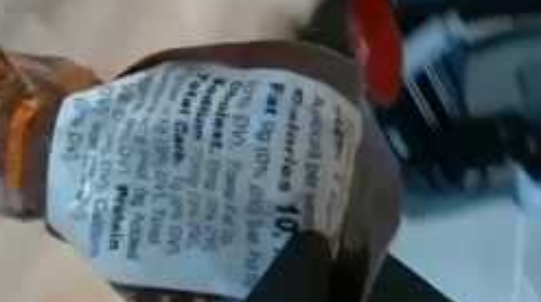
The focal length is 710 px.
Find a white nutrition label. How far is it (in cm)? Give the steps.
Location: (202, 152)
Opposite edges: (187, 289), (214, 65)
Size in the image = √((214 - 187)² + (289 - 65)²) = 226 px
Actual size ≈ 4.0 cm
Distance = focal length × actual size / size in the image = 710 × 4.0 / 226 = 12.6 cm
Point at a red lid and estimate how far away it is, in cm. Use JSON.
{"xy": [373, 29], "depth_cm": 65.0}
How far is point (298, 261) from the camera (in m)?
0.091
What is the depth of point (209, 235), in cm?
11.8
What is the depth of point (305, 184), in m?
0.112
